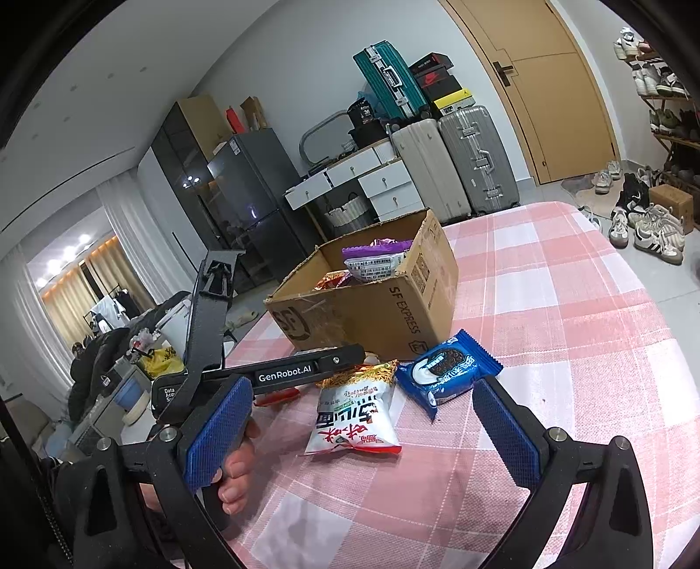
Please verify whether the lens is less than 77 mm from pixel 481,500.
no

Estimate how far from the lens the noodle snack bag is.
227 mm

